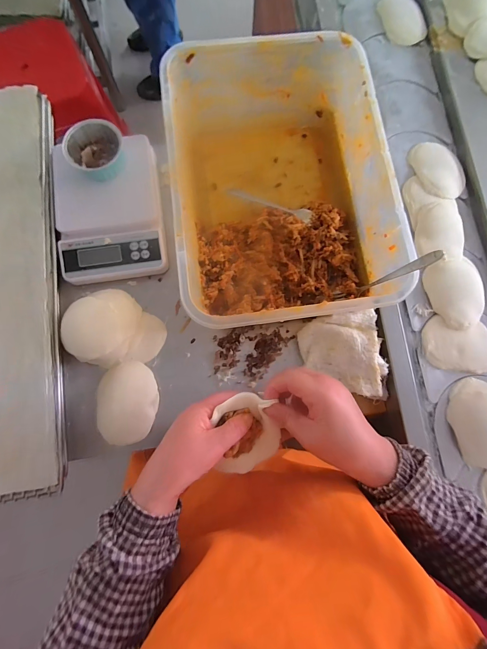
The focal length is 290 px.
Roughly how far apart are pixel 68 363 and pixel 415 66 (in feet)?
2.492

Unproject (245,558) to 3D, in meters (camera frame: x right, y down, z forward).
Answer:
(0.002, 0.190, 0.237)

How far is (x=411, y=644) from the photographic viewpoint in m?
0.161

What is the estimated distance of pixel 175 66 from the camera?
0.391 meters

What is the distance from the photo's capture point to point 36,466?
36.4cm

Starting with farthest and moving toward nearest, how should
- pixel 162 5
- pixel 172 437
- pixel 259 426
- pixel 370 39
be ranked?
pixel 162 5 → pixel 370 39 → pixel 259 426 → pixel 172 437

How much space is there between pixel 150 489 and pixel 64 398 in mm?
248

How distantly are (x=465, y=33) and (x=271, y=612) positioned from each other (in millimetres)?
836

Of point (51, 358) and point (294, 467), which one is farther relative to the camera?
point (51, 358)

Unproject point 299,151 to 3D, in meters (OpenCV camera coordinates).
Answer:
(0.096, -0.295, 0.499)

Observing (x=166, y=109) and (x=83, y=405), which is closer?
(x=166, y=109)

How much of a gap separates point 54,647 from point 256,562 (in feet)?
0.551

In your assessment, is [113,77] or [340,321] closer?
[340,321]

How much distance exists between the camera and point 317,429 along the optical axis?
0.908 feet

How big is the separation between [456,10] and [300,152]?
375 millimetres

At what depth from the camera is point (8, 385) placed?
1.249 ft

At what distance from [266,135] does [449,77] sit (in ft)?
1.033

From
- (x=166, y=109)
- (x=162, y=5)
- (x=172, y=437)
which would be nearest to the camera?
(x=172, y=437)

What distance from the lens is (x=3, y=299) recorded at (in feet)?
1.318

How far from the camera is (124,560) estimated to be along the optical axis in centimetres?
23.7

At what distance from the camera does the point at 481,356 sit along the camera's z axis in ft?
1.358

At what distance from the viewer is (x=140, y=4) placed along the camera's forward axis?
3.533 ft

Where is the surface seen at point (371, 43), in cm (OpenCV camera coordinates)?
(22.5, -49.3, 51.1)
